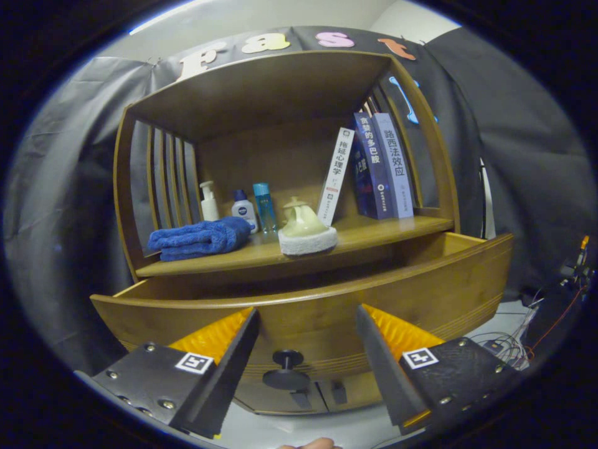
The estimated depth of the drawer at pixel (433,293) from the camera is 14.1 centimetres.
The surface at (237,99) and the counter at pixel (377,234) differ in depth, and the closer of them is the counter at pixel (377,234).
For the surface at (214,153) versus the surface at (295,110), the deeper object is the surface at (214,153).
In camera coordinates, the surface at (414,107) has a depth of 25.6 centimetres.
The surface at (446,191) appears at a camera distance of 24.8 centimetres.
